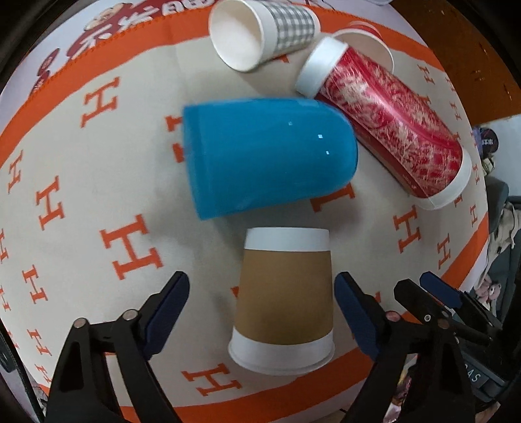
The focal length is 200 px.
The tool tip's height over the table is 1.5 in.
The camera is 6.5 in above the table.
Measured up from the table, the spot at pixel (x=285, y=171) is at 2.2 in.
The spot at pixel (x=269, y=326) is 2.6 in above the table.
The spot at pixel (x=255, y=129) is 2.6 in above the table.
